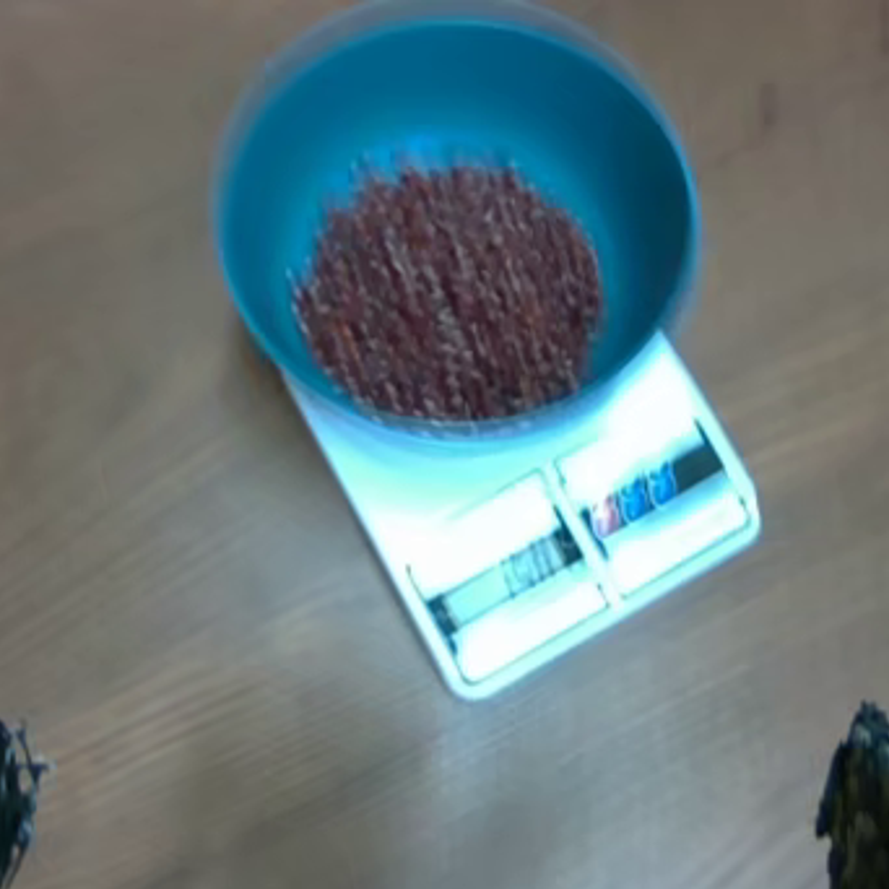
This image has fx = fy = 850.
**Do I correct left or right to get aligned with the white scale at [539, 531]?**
right

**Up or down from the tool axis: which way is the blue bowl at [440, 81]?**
up

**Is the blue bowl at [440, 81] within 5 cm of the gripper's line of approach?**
no

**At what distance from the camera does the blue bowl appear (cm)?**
33.3 cm

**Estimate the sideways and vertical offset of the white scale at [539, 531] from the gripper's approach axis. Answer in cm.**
4.3 cm right, then 10.3 cm down

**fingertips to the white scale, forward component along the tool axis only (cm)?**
23.1 cm

